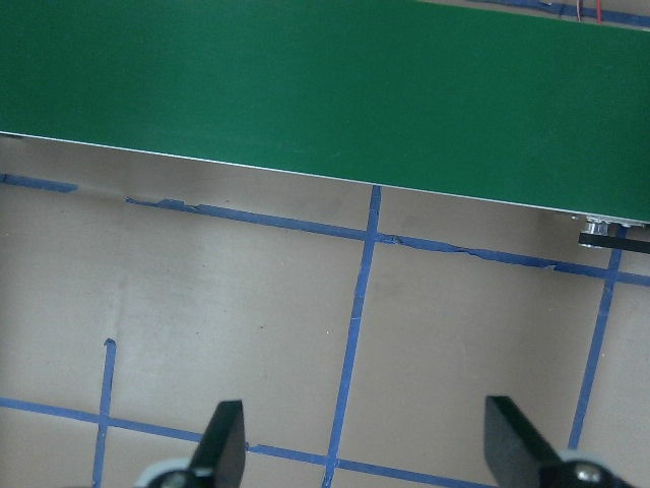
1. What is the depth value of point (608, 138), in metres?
Around 0.377 metres.
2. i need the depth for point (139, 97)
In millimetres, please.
396 millimetres, roughly.
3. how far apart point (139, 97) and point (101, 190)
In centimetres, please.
Around 13.0 centimetres.
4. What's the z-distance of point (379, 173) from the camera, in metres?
The depth is 0.389 metres.
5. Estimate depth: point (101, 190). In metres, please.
Approximately 0.479 metres.
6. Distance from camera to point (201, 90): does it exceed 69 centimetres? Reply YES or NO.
NO
